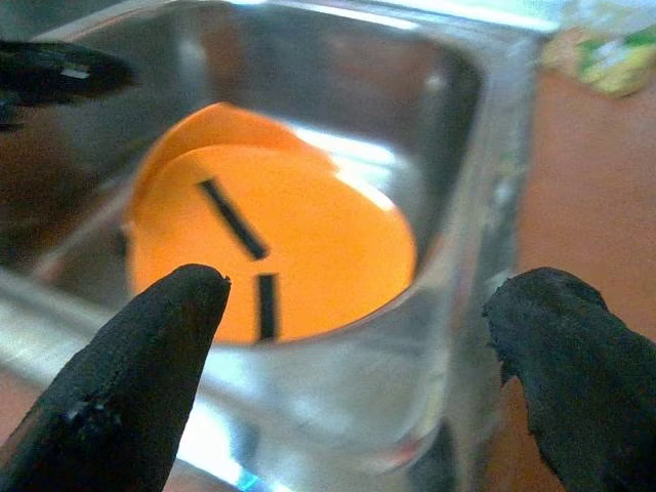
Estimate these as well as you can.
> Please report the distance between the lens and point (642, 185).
approximately 24.4 cm
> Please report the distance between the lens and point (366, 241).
approximately 36.6 cm
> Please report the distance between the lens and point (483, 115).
approximately 28.9 cm
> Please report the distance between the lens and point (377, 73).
approximately 42.9 cm
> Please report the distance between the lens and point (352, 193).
approximately 39.5 cm
